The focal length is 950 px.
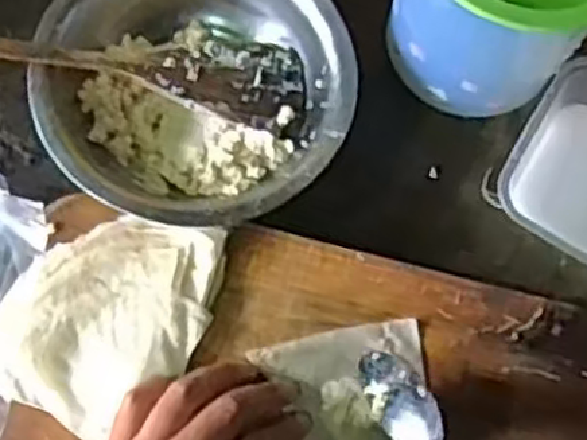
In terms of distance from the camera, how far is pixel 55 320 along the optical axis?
1.713 feet

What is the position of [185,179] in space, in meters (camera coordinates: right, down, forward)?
(-0.066, -0.024, 0.570)

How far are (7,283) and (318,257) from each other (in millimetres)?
177

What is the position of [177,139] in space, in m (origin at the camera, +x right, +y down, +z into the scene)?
(-0.073, -0.050, 0.585)

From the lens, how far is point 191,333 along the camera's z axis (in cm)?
53.2

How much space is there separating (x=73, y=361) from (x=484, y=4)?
290 mm

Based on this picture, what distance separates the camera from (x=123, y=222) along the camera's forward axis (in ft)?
1.76

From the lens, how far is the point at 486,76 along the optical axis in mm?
544

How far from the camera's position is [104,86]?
22.63 inches

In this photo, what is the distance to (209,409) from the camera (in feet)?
1.60

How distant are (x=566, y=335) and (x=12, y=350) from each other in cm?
31.1

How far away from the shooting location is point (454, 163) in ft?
1.96

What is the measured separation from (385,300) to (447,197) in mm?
85

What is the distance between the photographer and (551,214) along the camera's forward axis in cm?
57.6

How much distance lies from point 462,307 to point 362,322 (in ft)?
0.19

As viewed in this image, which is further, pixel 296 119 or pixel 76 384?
pixel 296 119

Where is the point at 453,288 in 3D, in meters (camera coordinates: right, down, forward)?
(0.091, 0.039, 0.554)

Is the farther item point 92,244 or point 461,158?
point 461,158

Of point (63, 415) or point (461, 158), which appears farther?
point (461, 158)

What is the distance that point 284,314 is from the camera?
1.792ft

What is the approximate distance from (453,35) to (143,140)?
196 millimetres
